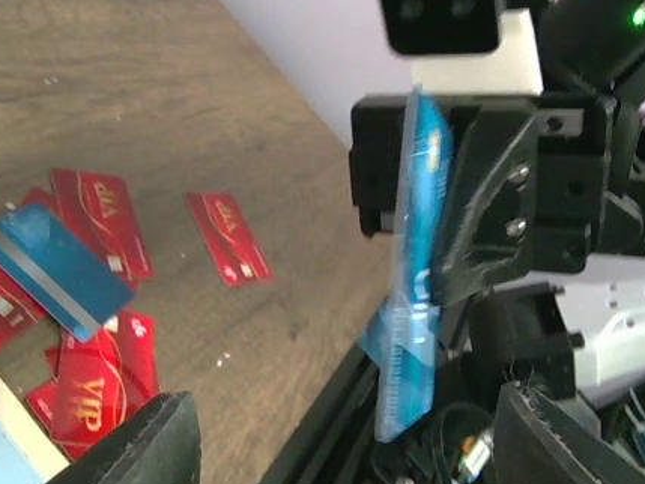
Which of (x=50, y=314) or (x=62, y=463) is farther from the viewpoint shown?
(x=50, y=314)

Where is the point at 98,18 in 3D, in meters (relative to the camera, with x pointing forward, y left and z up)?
(0.529, 0.203, 0.203)

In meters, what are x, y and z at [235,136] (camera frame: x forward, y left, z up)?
(0.572, 0.084, 0.103)

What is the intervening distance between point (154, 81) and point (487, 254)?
412mm

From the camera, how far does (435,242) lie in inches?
6.71

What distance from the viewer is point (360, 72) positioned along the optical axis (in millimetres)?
743

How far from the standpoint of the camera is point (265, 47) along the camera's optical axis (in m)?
0.778

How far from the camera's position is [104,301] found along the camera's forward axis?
36.3 centimetres

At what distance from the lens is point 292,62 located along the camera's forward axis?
771 millimetres

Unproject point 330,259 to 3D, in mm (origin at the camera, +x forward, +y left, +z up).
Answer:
(560, -7, -16)

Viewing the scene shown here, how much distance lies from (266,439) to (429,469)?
14.4 cm

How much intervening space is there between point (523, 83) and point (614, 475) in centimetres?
19.2

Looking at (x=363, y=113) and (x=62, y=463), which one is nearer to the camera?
(x=363, y=113)

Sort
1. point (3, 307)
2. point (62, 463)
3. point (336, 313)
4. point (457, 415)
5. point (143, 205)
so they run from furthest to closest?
point (336, 313) > point (457, 415) > point (143, 205) > point (3, 307) > point (62, 463)

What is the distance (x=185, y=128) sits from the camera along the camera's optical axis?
524 millimetres

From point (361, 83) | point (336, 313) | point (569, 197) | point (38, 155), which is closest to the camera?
point (569, 197)

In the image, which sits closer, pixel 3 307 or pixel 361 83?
pixel 3 307

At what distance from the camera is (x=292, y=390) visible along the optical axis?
0.432 m

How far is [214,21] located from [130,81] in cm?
21.6

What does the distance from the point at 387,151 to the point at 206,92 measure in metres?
0.386

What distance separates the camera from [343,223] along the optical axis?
618 mm

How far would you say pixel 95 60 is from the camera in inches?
19.30

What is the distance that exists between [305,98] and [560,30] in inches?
21.27
